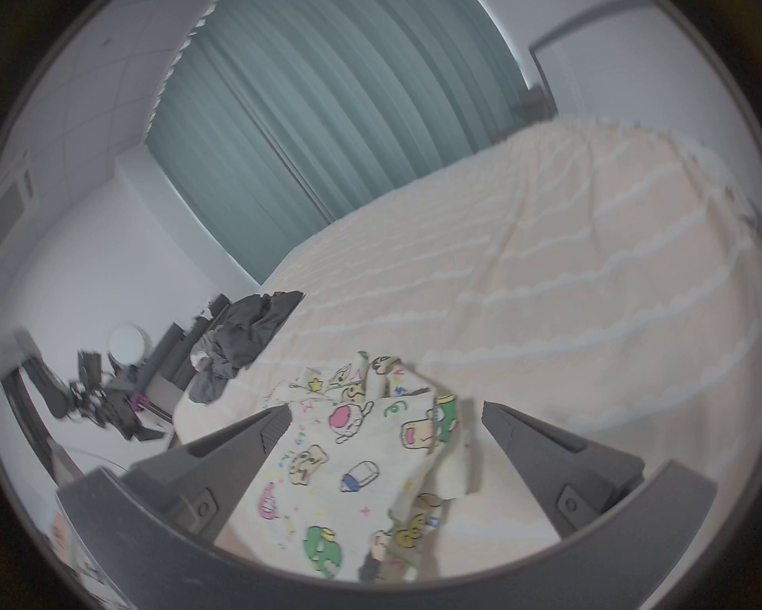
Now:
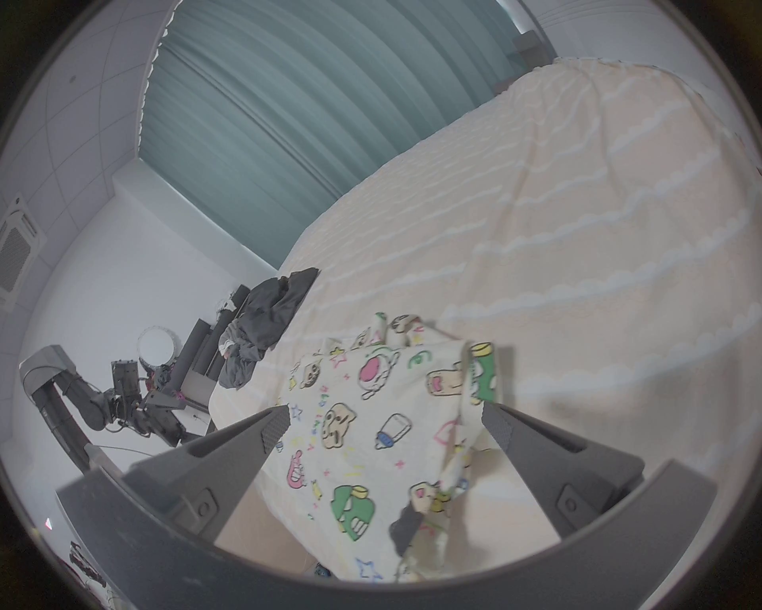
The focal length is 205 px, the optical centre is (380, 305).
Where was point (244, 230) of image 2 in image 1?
[233, 240]
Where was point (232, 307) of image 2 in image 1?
[209, 316]
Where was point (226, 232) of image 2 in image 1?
[214, 238]
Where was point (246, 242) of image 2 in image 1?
[233, 251]
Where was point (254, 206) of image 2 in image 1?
[247, 217]
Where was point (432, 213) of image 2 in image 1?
[421, 255]
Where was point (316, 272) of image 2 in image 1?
[300, 296]
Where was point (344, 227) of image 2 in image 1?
[333, 254]
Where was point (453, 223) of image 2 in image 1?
[440, 268]
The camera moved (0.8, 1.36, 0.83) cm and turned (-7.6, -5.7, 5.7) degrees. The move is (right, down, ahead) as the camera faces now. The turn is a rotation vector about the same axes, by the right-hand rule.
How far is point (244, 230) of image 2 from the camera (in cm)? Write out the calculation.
In image 1: (233, 240)
Lens distortion: too large to triangulate
Depth by eye ~ 214.8 cm
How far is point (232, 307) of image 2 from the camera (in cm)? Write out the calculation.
In image 1: (209, 316)
Lens distortion: too large to triangulate
Depth by eye ~ 215.0 cm
